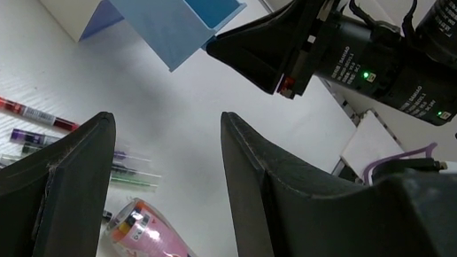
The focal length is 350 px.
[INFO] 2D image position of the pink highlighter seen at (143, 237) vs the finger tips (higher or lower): lower
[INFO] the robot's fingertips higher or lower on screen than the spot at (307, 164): higher
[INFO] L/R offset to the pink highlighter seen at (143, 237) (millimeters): 25 left
